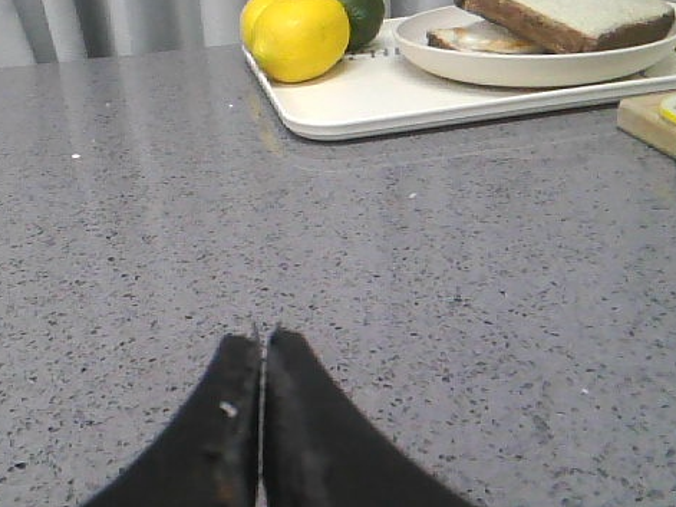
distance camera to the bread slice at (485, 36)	49.8cm
